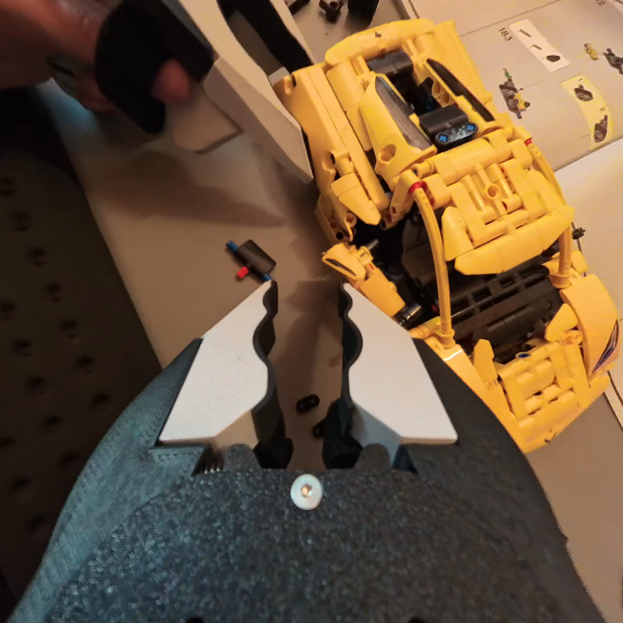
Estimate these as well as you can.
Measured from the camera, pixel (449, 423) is 2.6 inches away.
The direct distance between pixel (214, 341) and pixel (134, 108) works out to 4.6 inches.
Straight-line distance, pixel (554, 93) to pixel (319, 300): 9.1 inches.
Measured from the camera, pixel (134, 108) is 4.7 inches away.
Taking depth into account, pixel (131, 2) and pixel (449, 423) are 6.5 inches apart.
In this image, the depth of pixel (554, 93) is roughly 7.6 inches.
